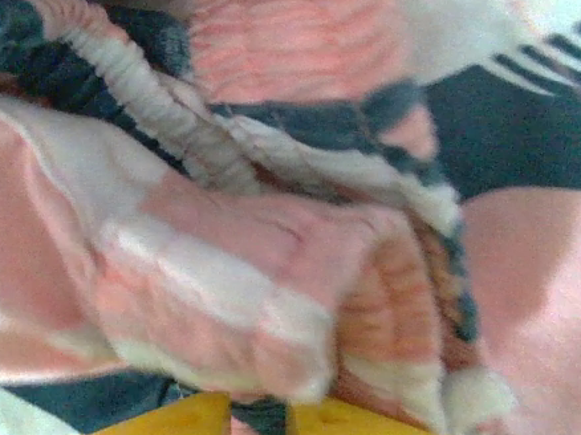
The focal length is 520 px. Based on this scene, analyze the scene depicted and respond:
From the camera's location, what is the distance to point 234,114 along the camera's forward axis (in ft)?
0.269

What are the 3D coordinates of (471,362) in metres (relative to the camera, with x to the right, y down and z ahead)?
(0.030, 0.024, 0.087)

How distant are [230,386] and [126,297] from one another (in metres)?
0.019

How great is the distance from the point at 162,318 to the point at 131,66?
4.1cm

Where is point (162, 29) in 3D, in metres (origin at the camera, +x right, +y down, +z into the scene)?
(-0.021, -0.030, 0.083)

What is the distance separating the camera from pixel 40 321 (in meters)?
0.074

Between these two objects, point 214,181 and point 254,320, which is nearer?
point 254,320

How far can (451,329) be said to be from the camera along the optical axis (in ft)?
0.279

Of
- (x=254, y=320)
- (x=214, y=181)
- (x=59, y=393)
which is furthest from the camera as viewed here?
(x=59, y=393)

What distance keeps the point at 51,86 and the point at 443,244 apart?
0.067m

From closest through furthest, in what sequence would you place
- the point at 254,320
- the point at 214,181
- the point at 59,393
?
the point at 254,320
the point at 214,181
the point at 59,393

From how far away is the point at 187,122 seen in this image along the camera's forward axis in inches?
3.39

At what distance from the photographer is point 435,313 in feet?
0.256

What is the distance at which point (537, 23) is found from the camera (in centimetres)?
7.3

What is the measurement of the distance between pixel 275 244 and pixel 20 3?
51 mm

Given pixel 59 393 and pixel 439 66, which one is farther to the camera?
pixel 59 393

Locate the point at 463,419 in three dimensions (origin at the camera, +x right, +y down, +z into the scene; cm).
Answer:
(2.9, 3.4, 8.8)

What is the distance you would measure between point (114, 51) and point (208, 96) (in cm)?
1.7

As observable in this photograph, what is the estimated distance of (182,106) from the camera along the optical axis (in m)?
0.085

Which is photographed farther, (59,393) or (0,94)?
(59,393)

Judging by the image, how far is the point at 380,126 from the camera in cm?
7.7

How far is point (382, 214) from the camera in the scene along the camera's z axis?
7.7 cm
